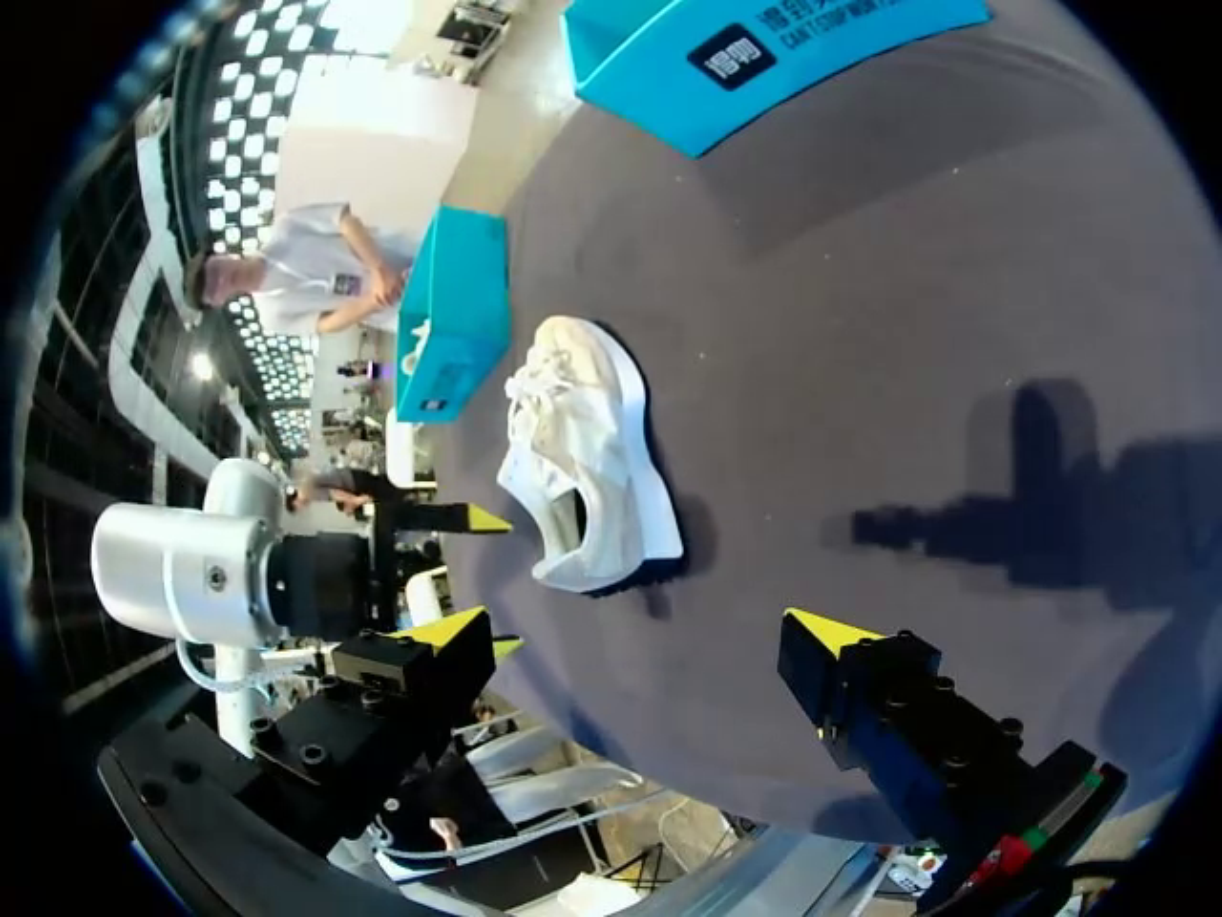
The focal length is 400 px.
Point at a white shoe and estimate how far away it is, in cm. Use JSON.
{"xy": [579, 469], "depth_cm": 30.8}
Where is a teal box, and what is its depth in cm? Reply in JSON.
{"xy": [455, 291], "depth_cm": 54.4}
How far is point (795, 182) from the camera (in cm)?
23.5
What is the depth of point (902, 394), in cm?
20.4
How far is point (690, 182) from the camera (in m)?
0.31
